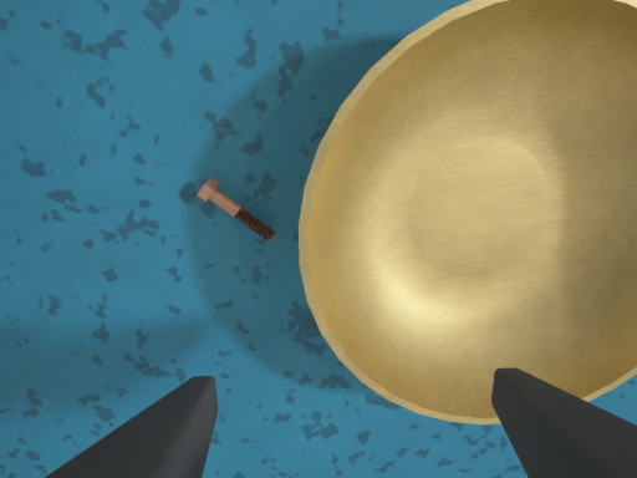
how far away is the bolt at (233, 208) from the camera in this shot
From the viewpoint of this photo, the bolt at (233, 208) is 17.1 cm away.

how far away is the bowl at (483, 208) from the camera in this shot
From the viewpoint of this photo, the bowl at (483, 208) is 18.1 cm away.

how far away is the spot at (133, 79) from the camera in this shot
From the viewpoint of this photo, the spot at (133, 79) is 16.1 cm away.

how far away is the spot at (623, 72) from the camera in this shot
From the viewpoint of this photo, the spot at (623, 72) is 14.9 cm away.

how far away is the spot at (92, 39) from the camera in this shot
From the viewpoint of this photo, the spot at (92, 39) is 15.6 cm away.

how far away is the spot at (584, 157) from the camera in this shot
From the viewpoint of this photo, the spot at (584, 157) is 17.4 cm away.

